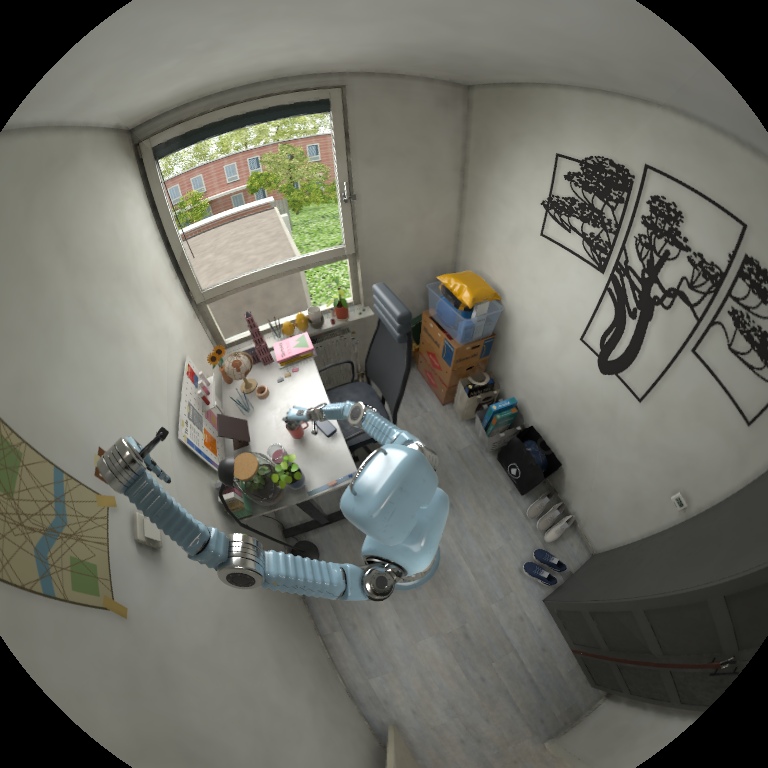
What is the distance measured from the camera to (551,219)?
113.1 centimetres

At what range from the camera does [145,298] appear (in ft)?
2.858

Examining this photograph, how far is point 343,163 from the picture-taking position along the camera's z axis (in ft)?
4.155

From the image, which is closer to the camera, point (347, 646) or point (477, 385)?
point (347, 646)

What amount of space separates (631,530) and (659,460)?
23.35 inches

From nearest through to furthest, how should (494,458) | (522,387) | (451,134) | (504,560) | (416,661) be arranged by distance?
(416,661)
(451,134)
(504,560)
(522,387)
(494,458)

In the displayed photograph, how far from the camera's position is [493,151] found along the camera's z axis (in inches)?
47.68

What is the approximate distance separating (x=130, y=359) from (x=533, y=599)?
2.614 meters

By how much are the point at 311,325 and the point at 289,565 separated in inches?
67.23

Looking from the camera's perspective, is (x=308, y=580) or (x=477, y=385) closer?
(x=308, y=580)

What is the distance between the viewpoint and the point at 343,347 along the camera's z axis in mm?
2197

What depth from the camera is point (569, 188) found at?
3.034ft

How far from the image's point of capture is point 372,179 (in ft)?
4.591

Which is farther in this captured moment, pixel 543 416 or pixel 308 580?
pixel 543 416

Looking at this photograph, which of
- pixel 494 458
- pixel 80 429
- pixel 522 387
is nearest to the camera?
pixel 80 429

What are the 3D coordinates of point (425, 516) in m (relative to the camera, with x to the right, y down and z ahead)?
(0.098, 0.312, 0.596)

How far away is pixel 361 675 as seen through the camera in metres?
1.068

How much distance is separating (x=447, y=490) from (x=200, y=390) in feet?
5.789

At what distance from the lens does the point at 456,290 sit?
175.3 centimetres

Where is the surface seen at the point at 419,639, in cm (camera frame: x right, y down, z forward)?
(23.0, 165.7, 124.2)

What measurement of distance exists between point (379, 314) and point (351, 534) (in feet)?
4.860

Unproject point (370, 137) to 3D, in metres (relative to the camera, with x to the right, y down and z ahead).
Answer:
(-0.080, -1.459, 1.179)

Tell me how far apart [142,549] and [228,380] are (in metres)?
1.343
